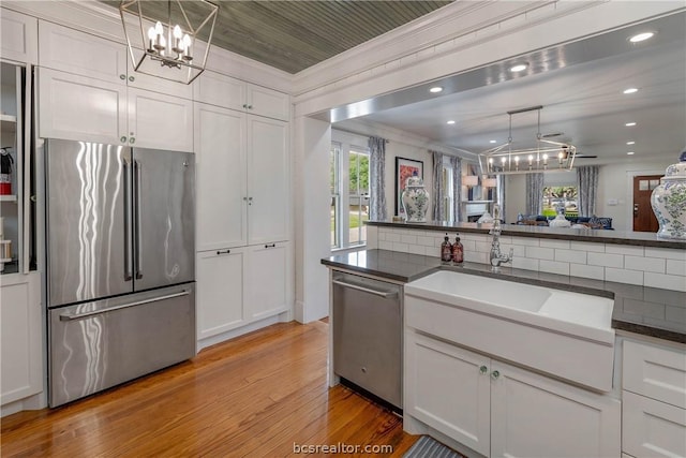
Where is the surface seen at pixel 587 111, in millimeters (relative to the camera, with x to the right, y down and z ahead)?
(3332, -1604, 4473)

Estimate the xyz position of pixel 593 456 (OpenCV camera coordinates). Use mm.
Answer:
(964, 875, 1267)

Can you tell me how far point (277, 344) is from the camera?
3092 millimetres

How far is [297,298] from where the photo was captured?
3697 mm

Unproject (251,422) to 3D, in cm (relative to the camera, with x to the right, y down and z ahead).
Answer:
(-56, 118, 202)

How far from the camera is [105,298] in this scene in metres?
2.27

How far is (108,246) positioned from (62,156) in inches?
24.7

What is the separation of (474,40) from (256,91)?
2.04m

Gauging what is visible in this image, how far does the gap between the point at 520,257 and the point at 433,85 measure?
1.38m

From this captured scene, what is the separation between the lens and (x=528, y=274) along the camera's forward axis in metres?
1.87

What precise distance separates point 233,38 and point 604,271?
304 centimetres

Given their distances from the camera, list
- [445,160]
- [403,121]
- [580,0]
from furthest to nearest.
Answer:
[445,160], [403,121], [580,0]

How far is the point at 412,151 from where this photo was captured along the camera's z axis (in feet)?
20.5

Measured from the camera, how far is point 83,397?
7.24 ft

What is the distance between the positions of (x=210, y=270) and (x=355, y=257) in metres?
1.39

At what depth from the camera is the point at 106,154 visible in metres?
2.23

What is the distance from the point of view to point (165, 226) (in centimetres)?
254

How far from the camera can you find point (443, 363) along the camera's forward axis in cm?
171

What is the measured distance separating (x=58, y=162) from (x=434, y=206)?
19.9 ft

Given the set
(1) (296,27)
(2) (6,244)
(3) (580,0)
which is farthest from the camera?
(1) (296,27)

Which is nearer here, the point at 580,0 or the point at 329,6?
the point at 580,0

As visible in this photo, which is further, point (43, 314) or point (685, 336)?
point (43, 314)

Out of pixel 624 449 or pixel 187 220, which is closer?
pixel 624 449
